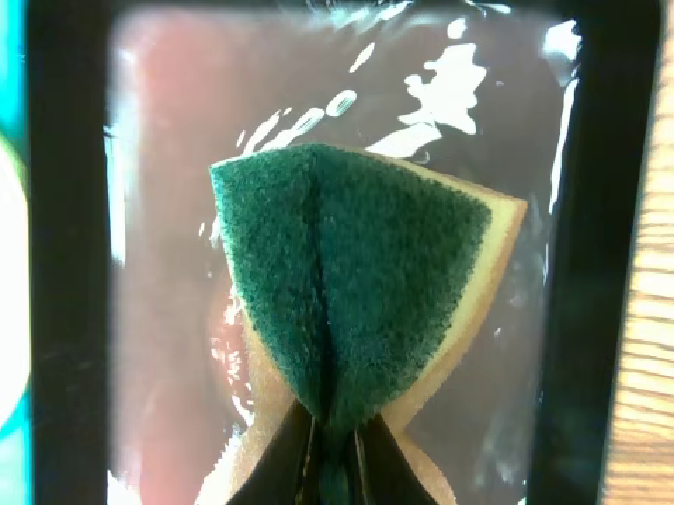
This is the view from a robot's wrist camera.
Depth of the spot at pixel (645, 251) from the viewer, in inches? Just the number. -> 6.3
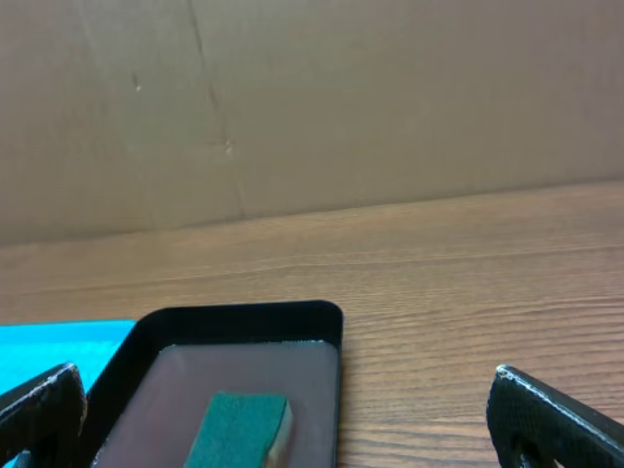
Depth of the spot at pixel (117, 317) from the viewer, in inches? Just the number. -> 18.0
